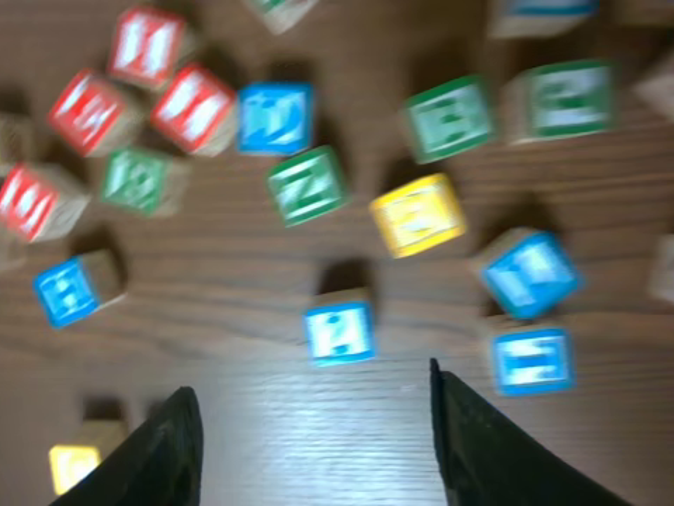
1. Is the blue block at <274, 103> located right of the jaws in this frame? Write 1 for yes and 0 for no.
0
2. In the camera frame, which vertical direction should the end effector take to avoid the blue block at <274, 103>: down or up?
down
